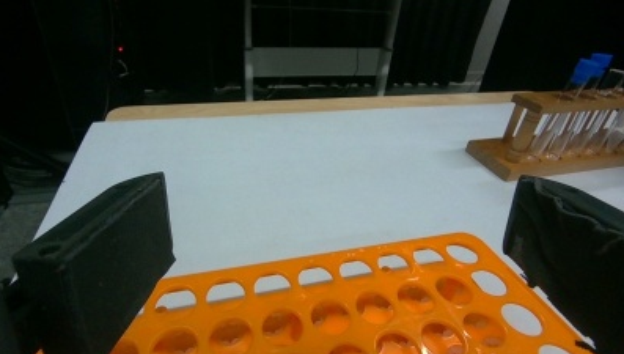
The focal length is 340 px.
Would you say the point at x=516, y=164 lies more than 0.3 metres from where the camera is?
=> yes
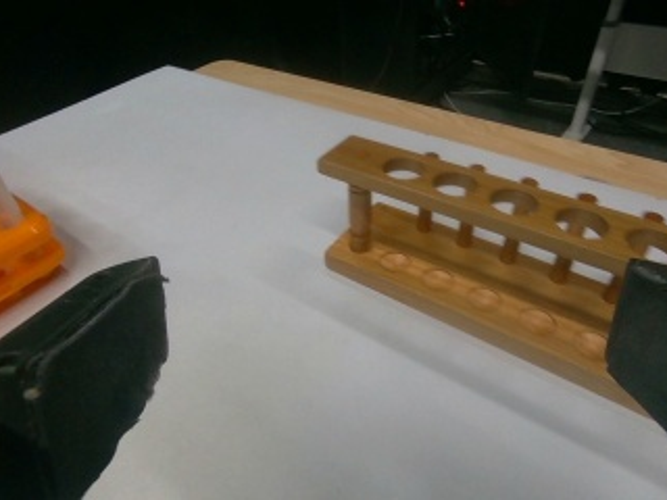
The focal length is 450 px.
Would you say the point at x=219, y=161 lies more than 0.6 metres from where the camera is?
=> no
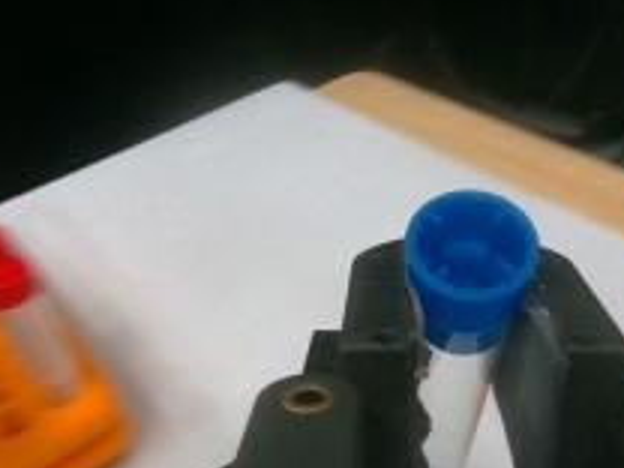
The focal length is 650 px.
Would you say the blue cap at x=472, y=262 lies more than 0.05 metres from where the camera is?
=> yes
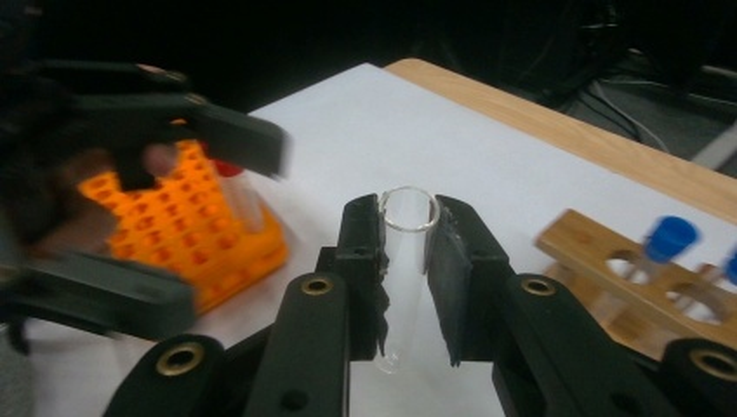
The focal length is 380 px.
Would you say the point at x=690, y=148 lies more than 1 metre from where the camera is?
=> yes
